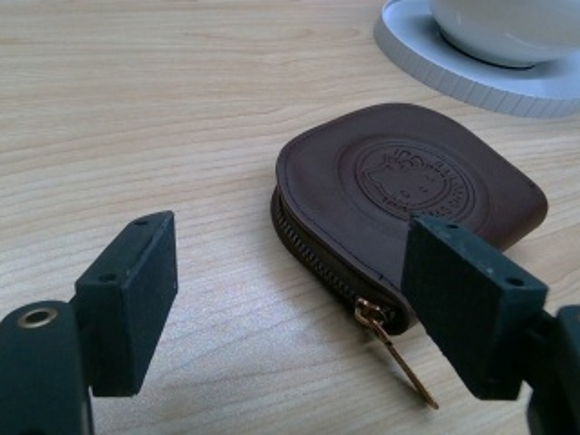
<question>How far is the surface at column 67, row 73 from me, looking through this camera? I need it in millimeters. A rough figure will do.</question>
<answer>approx. 211 mm</answer>
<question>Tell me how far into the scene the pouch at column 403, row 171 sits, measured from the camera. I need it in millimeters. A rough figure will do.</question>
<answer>approx. 169 mm</answer>
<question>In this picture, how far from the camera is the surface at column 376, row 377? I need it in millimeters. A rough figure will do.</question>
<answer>approx. 135 mm</answer>
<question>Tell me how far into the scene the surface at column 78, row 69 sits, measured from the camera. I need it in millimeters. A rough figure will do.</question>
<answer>approx. 216 mm</answer>
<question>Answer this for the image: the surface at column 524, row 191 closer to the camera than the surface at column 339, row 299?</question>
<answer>no</answer>
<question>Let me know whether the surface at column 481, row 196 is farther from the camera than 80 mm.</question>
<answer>yes</answer>
